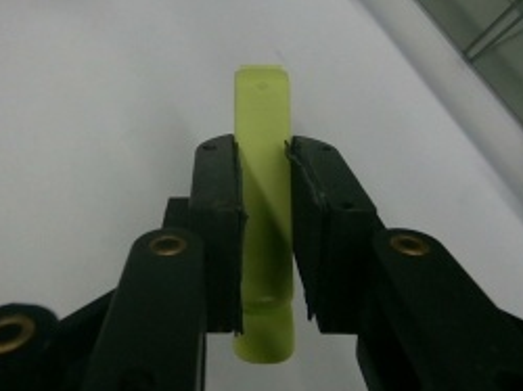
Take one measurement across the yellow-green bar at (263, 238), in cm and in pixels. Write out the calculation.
Actual span ≈ 6.6 cm
Endpoints: (263, 65), (263, 362)
Span in the image = 362 - 65 = 297 px
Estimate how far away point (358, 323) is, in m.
0.078
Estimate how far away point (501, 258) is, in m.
0.144
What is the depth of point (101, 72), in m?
0.155
